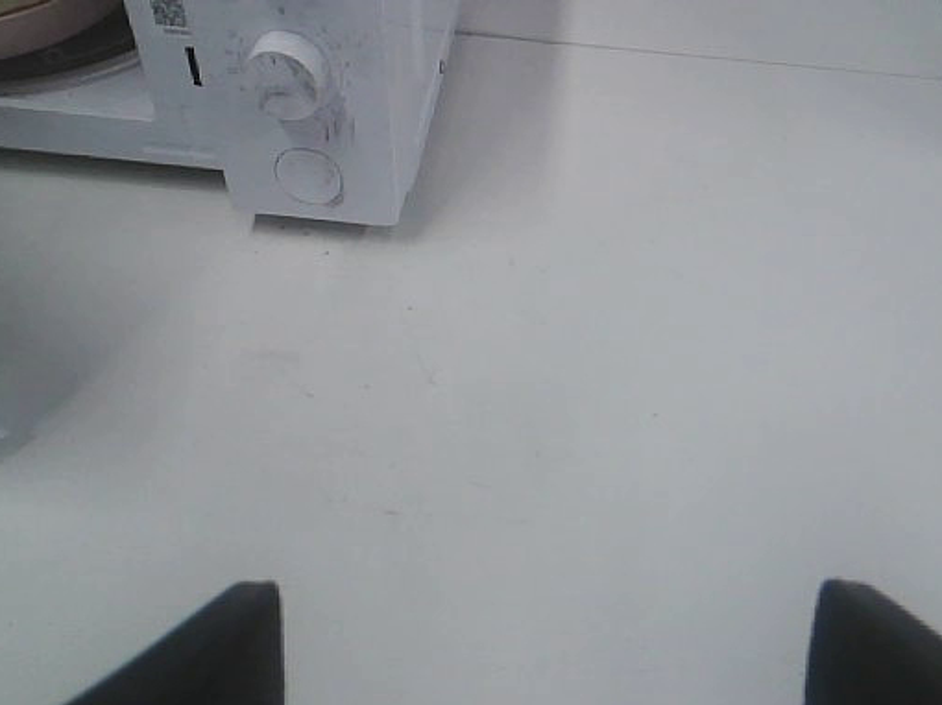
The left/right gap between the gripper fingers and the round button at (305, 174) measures 12 cm left.
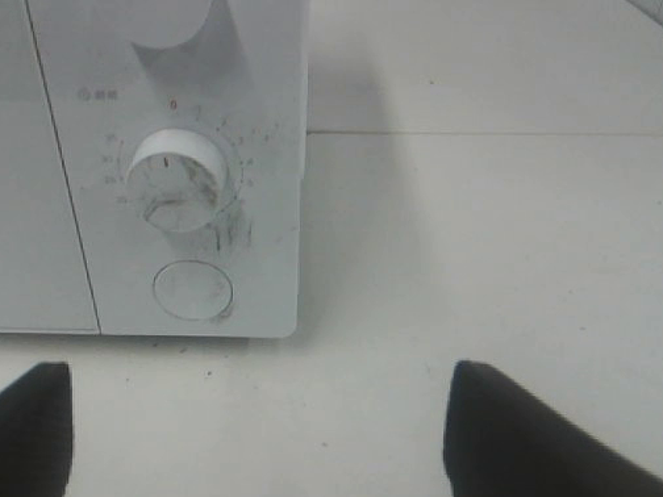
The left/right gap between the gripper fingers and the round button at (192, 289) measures 3 cm left.
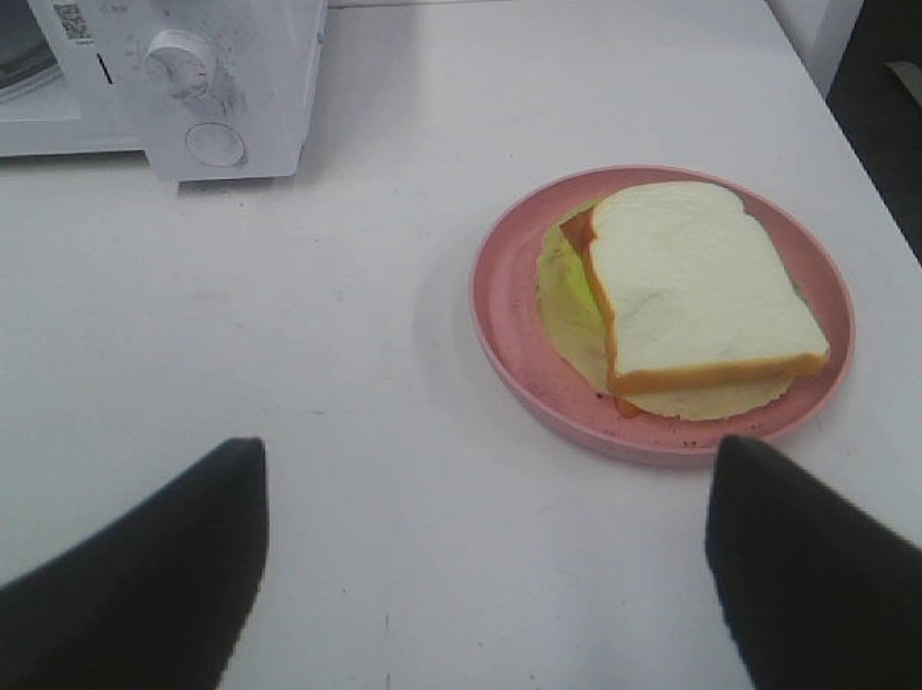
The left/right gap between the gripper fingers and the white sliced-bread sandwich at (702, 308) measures 12 cm right.
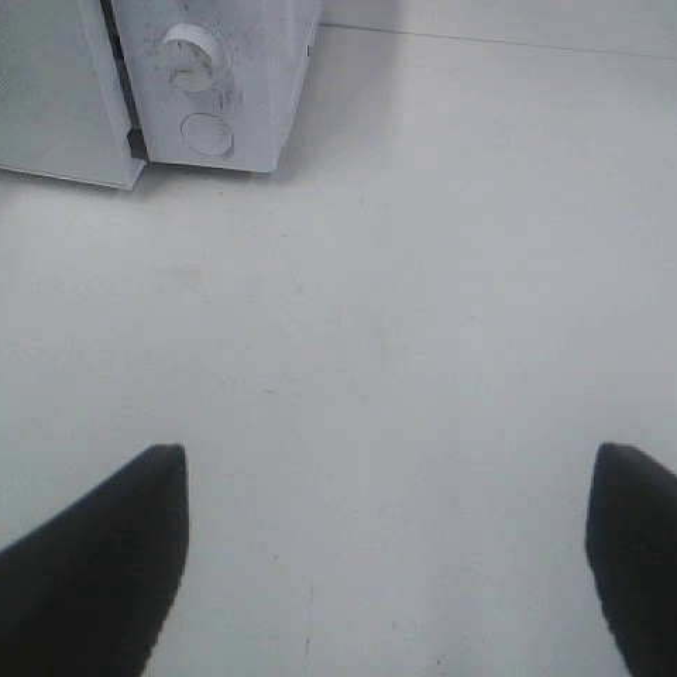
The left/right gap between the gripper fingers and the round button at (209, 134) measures 12 cm left.
